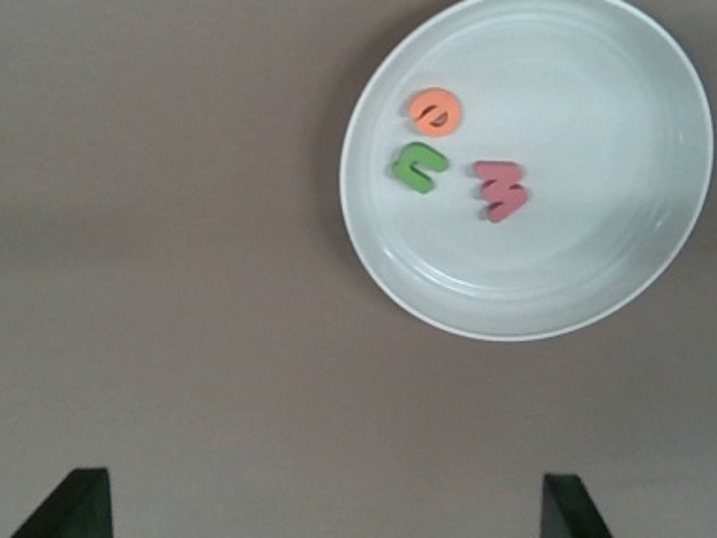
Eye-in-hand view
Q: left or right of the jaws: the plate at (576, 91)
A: Right, I think.
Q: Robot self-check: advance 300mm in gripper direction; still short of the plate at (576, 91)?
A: no
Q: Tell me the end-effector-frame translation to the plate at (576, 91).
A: Shift 116mm to the right, 102mm up and 237mm forward.
